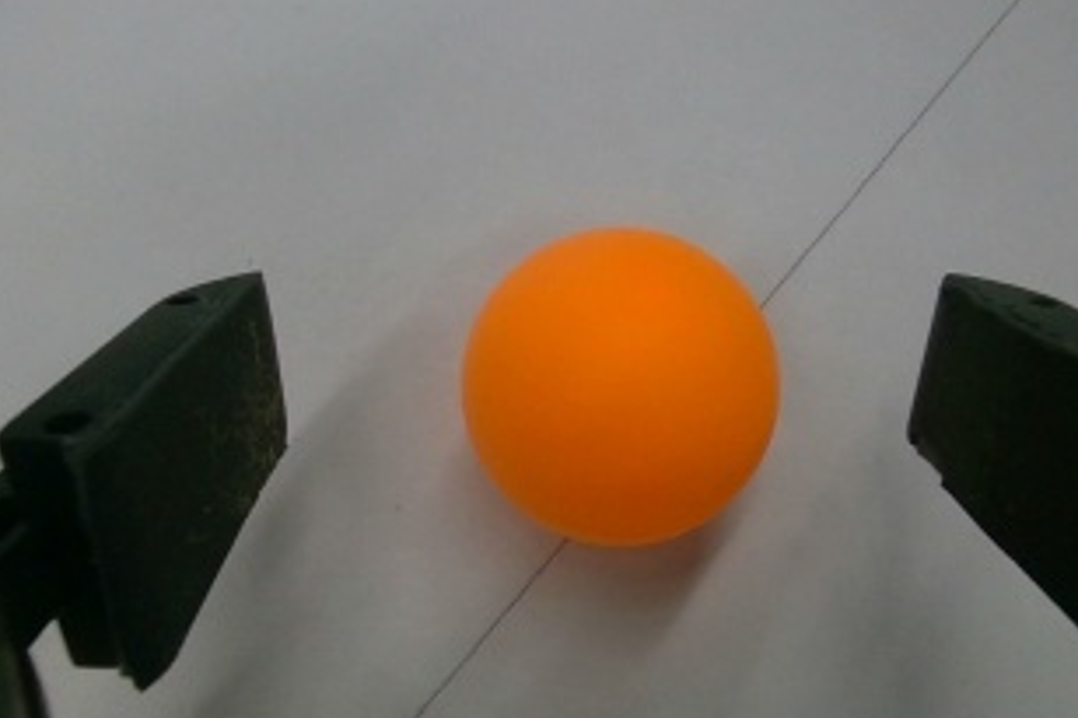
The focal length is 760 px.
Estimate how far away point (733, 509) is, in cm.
11.5
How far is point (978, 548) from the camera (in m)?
0.116
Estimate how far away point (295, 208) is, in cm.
12.6
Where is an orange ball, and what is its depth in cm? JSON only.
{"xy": [617, 369], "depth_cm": 8.1}
